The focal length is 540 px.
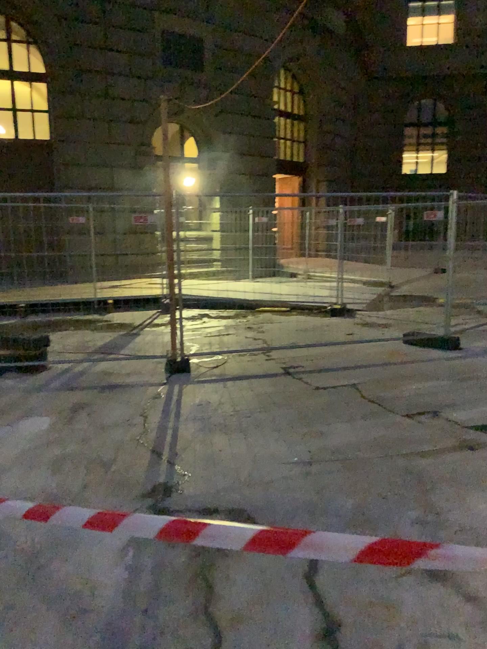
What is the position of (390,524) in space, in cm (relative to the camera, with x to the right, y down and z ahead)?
(78, 109, 285)

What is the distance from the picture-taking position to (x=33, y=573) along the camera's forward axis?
2.45 meters

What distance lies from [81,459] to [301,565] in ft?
6.10

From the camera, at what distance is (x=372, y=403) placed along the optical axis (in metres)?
4.95

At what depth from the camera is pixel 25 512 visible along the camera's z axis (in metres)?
1.26

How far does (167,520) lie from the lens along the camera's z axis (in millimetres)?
1073

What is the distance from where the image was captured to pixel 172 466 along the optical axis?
357 cm

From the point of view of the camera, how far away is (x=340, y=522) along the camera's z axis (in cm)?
289

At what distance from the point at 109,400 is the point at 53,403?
496 millimetres

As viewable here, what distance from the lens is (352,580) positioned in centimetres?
237

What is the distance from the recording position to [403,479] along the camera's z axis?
3.34 metres

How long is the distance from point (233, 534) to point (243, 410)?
3.74 m

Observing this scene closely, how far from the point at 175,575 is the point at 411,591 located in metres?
1.02

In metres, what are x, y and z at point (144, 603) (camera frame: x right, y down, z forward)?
(-0.40, 1.18, 2.23)

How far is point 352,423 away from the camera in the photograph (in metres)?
4.39

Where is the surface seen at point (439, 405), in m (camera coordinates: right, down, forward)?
(1.73, 0.78, 4.77)

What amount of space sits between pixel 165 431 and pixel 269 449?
34.5 inches
